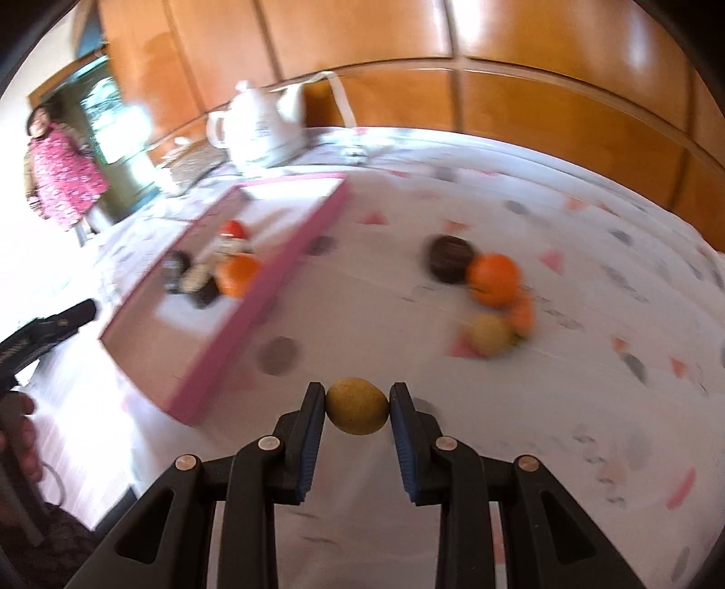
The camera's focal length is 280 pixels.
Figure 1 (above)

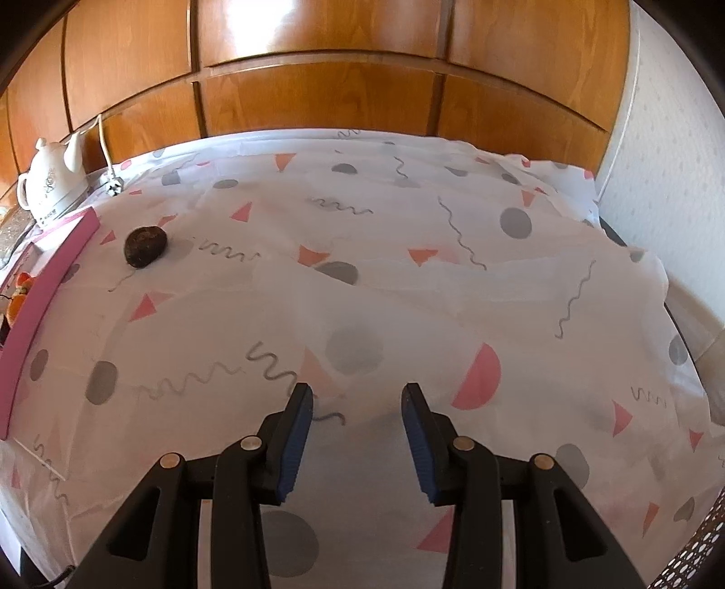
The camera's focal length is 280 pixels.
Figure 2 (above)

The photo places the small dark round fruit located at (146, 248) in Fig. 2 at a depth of 7 inches.
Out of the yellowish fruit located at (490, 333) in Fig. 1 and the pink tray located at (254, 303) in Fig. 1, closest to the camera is the yellowish fruit.
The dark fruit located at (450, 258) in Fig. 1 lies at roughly 8 inches from the camera.
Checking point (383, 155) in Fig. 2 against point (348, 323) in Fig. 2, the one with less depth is point (348, 323) in Fig. 2.
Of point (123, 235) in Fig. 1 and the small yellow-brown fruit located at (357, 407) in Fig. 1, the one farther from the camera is point (123, 235) in Fig. 1.
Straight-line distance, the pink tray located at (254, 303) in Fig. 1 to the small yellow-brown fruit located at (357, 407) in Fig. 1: 5 inches.
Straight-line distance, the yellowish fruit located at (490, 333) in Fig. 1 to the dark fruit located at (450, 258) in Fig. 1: 3 inches.
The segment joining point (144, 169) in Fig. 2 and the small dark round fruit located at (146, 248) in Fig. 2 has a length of 13 inches.
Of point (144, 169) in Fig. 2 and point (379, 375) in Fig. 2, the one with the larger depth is point (144, 169) in Fig. 2.
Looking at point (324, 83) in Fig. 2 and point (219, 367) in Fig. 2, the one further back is point (324, 83) in Fig. 2.
